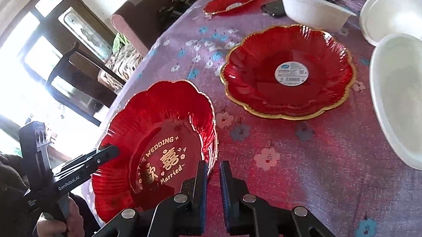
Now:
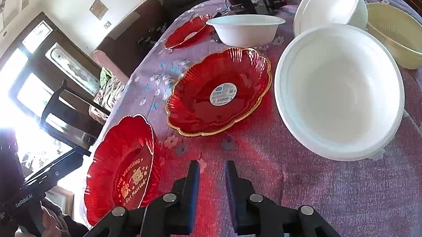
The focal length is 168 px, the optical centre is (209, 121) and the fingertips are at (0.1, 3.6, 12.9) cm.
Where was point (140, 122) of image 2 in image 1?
[184, 89]
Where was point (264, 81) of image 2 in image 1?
[345, 70]
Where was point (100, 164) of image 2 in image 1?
[115, 138]
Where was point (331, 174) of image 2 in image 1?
[399, 180]
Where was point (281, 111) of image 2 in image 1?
[378, 111]
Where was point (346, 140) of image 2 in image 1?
[415, 150]
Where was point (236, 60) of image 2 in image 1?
[307, 39]
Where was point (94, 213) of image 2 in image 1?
[105, 201]
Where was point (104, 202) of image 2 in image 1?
[119, 186]
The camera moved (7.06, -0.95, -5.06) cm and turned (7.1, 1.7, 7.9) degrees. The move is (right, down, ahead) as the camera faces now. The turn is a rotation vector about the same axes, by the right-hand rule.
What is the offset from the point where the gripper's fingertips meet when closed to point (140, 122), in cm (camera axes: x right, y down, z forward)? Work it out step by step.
Match in image 1: (184, 89)
Lens distortion: too large to triangulate
Depth: about 25.0 cm
Right of the camera: about -11.0 cm
Down from the camera: about 0.1 cm
Offset = (right, down, depth) - fingertips = (-11.0, 0.1, 25.0) - (0.1, 3.6, 12.9) = (-11.1, -3.5, 12.1) cm
Between the fingers? no
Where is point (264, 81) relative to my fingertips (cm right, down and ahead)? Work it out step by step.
Match in image 1: (345, 70)
Lens distortion: too large to triangulate
Depth: about 19.0 cm
Right of the camera: about 6.6 cm
Down from the camera: about -4.8 cm
Offset = (right, down, depth) - fingertips = (6.6, -4.8, 19.0) - (0.1, 3.6, 12.9) = (6.5, -8.4, 6.1) cm
Between the fingers? no
